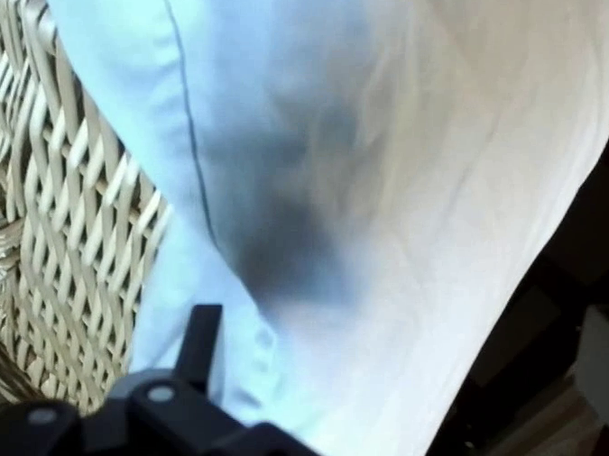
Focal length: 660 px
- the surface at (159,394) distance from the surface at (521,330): 1222 mm.
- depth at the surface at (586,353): 159 mm.
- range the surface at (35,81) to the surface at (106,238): 86 mm.
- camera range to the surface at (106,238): 347 mm.
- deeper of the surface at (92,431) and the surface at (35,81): The surface at (35,81).
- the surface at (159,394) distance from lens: 112 mm.
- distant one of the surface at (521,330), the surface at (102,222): The surface at (521,330).
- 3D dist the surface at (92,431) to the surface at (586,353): 114 mm.
